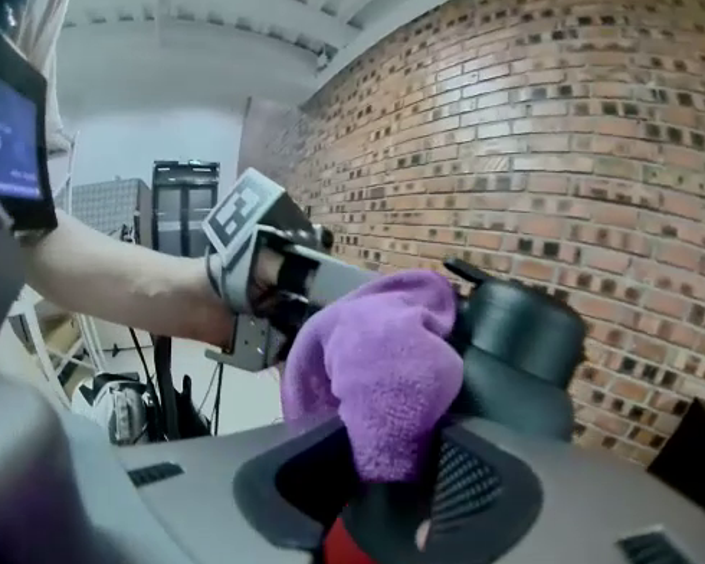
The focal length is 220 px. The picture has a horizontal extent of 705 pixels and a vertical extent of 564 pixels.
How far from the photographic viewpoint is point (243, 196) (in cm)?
16.2

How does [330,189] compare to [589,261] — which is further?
[330,189]

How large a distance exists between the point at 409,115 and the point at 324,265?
3.392 feet

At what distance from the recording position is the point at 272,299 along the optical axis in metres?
0.16

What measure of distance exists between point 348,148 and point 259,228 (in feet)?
4.31

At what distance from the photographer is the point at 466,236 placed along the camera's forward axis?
66.5cm

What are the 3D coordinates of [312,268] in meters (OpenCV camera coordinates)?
(-0.026, -0.009, 0.143)

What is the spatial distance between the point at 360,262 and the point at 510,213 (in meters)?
0.79

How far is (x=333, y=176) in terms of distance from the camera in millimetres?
1381

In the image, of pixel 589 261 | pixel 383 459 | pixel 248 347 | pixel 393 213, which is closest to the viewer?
pixel 383 459

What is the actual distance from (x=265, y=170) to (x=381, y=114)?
2.58 meters

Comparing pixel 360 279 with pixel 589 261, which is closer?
pixel 360 279

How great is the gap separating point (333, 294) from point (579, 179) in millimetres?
696

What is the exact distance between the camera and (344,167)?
4.135 feet

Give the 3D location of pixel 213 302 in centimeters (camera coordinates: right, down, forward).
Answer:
(-11.1, 1.5, 16.2)

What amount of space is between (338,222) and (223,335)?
1.25 m

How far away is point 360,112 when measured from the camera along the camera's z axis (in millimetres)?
1108

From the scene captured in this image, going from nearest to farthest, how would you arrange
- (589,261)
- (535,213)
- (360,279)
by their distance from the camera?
(360,279) < (589,261) < (535,213)

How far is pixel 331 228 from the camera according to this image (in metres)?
1.43

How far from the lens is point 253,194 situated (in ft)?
0.52

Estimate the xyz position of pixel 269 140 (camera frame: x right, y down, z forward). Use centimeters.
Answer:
(-123.6, -201.9, 281.9)

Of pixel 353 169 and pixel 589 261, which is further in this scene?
pixel 353 169

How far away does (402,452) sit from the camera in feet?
0.24
